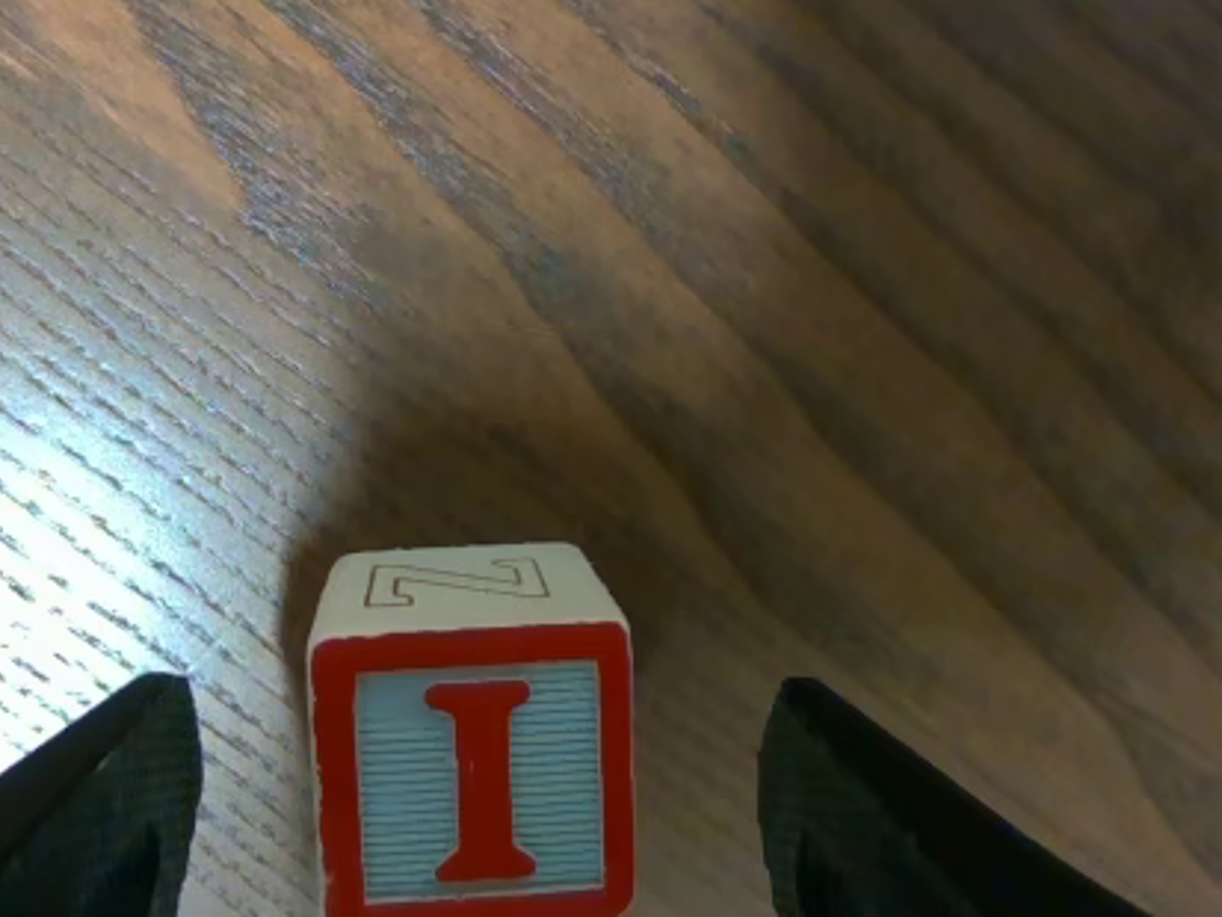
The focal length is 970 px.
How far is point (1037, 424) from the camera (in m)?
0.12
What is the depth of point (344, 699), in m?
0.09
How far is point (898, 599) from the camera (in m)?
0.12
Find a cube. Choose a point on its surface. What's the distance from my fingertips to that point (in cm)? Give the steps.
Where the fingertips would meet: at (463, 725), depth: about 9.5 cm
Cube: at (468, 646), depth: about 8.7 cm
Forward = object depth - fingertip depth = 8.7 - 9.5 = -0.8 cm
Right of the fingertips: about 0.1 cm
Down from the fingertips: about -1.0 cm
Total distance = sqrt(forward^2 + right^2 + down^2) = sqrt((-0.8)^2 + 0.1^2 + (-1.0)^2) = 1.3 cm
